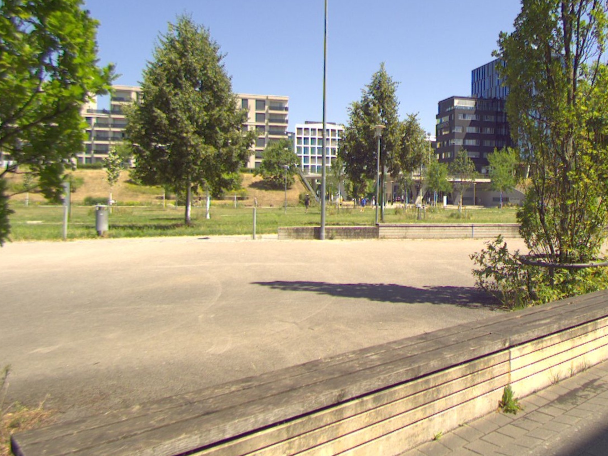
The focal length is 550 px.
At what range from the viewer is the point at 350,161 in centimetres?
2750

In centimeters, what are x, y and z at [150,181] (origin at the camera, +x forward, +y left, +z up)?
(2238, 582, 176)

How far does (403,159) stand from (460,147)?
19.7 m

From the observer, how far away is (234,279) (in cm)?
963

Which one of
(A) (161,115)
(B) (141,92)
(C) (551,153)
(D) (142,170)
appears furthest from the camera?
(B) (141,92)

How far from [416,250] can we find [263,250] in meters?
3.70

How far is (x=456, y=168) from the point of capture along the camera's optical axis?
1804 inches

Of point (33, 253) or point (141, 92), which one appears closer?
point (33, 253)

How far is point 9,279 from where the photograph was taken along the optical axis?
33.7ft

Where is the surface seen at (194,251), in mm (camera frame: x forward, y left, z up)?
(13666, 2528, -504)

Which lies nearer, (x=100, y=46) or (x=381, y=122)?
(x=100, y=46)

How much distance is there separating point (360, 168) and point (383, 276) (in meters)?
18.0

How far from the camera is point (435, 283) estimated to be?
8.97 meters

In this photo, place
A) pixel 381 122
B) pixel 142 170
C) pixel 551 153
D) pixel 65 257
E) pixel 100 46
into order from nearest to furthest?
pixel 100 46 → pixel 551 153 → pixel 65 257 → pixel 142 170 → pixel 381 122

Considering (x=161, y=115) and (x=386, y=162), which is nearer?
(x=161, y=115)

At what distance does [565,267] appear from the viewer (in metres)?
7.02

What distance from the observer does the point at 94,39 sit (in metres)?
3.23

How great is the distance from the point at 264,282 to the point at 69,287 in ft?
9.90

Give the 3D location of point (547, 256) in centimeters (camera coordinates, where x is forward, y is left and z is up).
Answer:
(725, -336, -38)

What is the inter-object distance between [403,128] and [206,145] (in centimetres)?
1048

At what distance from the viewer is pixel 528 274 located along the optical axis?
762 cm

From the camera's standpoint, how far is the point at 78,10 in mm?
3219

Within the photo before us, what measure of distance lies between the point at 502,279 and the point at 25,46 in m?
6.24
